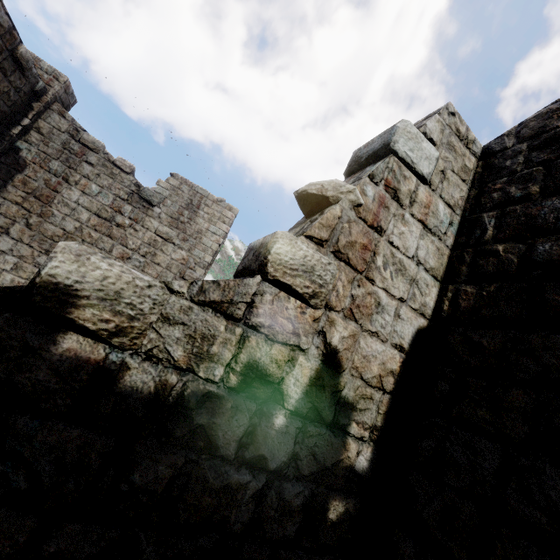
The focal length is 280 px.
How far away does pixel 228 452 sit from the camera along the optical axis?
2062mm

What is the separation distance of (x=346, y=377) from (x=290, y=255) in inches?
49.5

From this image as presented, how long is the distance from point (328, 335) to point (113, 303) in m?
1.71

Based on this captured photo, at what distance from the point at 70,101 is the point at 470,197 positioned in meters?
13.2

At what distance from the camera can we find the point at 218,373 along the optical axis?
2061 mm

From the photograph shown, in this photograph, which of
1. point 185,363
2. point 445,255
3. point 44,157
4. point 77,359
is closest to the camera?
point 77,359

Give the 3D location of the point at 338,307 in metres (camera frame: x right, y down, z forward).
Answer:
(0.54, 0.26, 2.59)

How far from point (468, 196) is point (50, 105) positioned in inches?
496

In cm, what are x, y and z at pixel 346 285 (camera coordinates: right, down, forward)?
(63, 5, 265)

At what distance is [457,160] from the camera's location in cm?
358

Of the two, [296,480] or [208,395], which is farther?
[296,480]

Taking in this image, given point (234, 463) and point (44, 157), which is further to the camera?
point (44, 157)

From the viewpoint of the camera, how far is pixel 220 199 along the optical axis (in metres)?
16.3

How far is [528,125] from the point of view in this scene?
340 centimetres

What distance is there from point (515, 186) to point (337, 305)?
8.25 ft

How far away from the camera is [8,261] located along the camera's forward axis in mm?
8578

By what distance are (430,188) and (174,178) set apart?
1545 centimetres

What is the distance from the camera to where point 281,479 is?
88.2 inches

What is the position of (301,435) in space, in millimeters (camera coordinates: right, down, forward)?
(180, 1301, 2346)

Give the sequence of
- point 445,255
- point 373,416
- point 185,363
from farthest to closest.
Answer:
point 445,255 > point 373,416 > point 185,363

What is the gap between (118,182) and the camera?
10078mm

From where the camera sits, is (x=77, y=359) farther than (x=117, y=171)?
No

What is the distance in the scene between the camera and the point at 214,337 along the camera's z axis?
206cm
